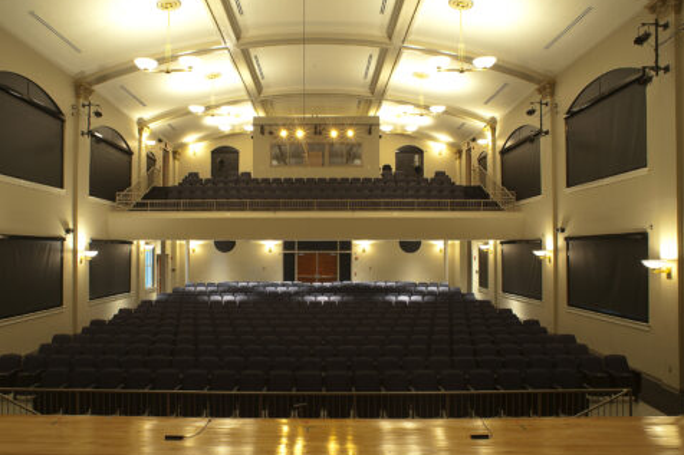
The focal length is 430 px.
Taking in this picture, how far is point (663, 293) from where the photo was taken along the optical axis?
9259 mm

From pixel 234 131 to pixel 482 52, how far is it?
14228 mm

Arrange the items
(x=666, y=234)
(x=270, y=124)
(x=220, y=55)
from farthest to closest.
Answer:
(x=270, y=124) → (x=220, y=55) → (x=666, y=234)

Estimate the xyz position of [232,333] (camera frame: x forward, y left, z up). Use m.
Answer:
(10.14, 2.64, -2.54)

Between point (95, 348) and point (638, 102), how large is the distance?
13006 mm

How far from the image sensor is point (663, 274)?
9.28 meters

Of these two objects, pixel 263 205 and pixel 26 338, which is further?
pixel 263 205

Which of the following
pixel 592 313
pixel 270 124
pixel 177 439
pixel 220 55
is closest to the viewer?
pixel 177 439

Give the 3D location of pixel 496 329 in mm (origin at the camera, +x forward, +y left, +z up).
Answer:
(10807, -3751, -2508)

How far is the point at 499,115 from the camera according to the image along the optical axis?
725 inches

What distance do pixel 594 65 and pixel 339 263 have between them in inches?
588

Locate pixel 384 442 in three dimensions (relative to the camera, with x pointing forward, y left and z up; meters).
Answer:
(4.52, -0.44, -2.26)

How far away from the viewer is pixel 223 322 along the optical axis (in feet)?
37.5

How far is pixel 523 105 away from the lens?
53.3 ft

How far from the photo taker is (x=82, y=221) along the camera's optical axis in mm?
13632

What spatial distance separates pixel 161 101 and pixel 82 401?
13.4m

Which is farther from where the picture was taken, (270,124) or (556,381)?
(270,124)

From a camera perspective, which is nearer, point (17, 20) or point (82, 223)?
point (17, 20)

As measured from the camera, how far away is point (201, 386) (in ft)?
22.8

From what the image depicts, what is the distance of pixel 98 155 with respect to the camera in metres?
15.0

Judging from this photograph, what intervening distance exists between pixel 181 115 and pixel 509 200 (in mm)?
14089

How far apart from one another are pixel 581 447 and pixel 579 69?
11.3 meters

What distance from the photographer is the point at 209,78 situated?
16190 millimetres
